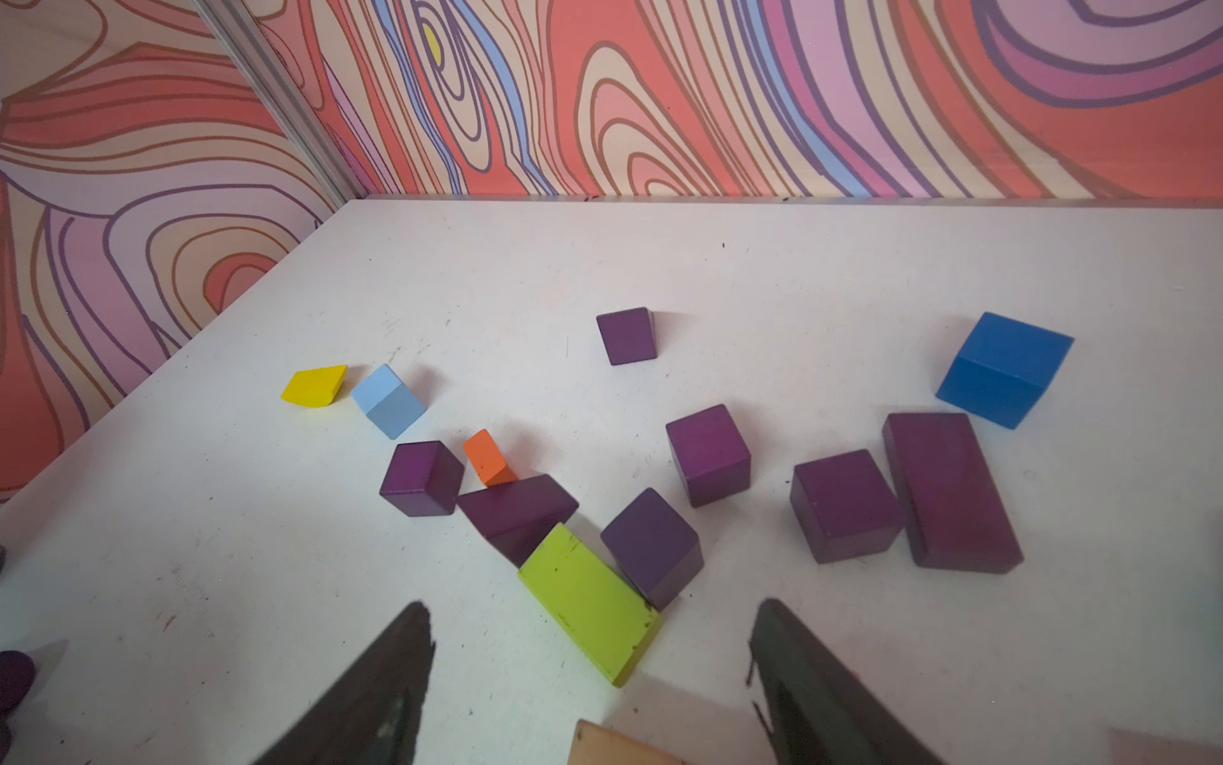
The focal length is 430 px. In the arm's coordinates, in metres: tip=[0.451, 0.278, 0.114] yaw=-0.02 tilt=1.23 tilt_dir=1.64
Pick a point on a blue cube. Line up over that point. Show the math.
Blue cube: pixel (1002, 368)
Where the gripper would land: (658, 706)
Gap right in the image ≈ 0.159 m
Gap up in the image ≈ 0.098 m
Image right, in the arm's axes = (cos(yaw), sin(yaw)) = (cos(-0.02), sin(-0.02)) = (1.000, -0.020)
Image up, in the arm's axes = (-sin(yaw), cos(yaw)) = (0.020, 1.000)
Move = gap right × image right + gap up × image up = 0.159 × (1.000, -0.020) + 0.098 × (0.020, 1.000) = (0.161, 0.095) m
New position = tip + move = (0.451, 0.278) + (0.161, 0.095) = (0.612, 0.373) m
Distance to move = √(0.161² + 0.095²) = 0.187 m
Already lined up (within 0.02 m)? 0.187 ≥ 0.02, so no
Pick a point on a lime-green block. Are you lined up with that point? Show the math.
Lime-green block: pixel (589, 602)
Where the gripper would land: (658, 706)
Gap right in the image ≈ -0.025 m
Gap up in the image ≈ 0.034 m
Image right, in the arm's axes = (cos(yaw), sin(yaw)) = (cos(-0.02), sin(-0.02)) = (1.000, -0.020)
Image up, in the arm's axes = (-sin(yaw), cos(yaw)) = (0.020, 1.000)
Move = gap right × image right + gap up × image up = -0.025 × (1.000, -0.020) + 0.034 × (0.020, 1.000) = (-0.024, 0.035) m
New position = tip + move = (0.451, 0.278) + (-0.024, 0.035) = (0.427, 0.313) m
Distance to move = √((-0.024)² + 0.035²) = 0.042 m
Lined up (within 0.02 m)? 0.042 ≥ 0.02, so no
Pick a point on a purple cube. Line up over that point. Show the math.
Purple cube: pixel (652, 546)
Where the gripper would land: (658, 706)
Gap right in the image ≈ 0.006 m
Gap up in the image ≈ 0.046 m
Image right, in the arm's axes = (cos(yaw), sin(yaw)) = (cos(-0.02), sin(-0.02)) = (1.000, -0.020)
Image up, in the arm's axes = (-sin(yaw), cos(yaw)) = (0.020, 1.000)
Move = gap right × image right + gap up × image up = 0.006 × (1.000, -0.020) + 0.046 × (0.020, 1.000) = (0.007, 0.046) m
New position = tip + move = (0.451, 0.278) + (0.007, 0.046) = (0.458, 0.324) m
Distance to move = √(0.007² + 0.046²) = 0.047 m
Already lined up (within 0.02 m)? 0.047 ≥ 0.02, so no
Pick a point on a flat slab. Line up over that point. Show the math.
Flat slab: pixel (949, 491)
Where the gripper would land: (658, 706)
Gap right in the image ≈ 0.125 m
Gap up in the image ≈ 0.060 m
Image right, in the arm's axes = (cos(yaw), sin(yaw)) = (cos(-0.02), sin(-0.02)) = (1.000, -0.020)
Image up, in the arm's axes = (-sin(yaw), cos(yaw)) = (0.020, 1.000)
Move = gap right × image right + gap up × image up = 0.125 × (1.000, -0.020) + 0.060 × (0.020, 1.000) = (0.126, 0.057) m
New position = tip + move = (0.451, 0.278) + (0.126, 0.057) = (0.577, 0.335) m
Distance to move = √(0.126² + 0.057²) = 0.138 m
Already lined up (within 0.02 m)? 0.138 ≥ 0.02, so no
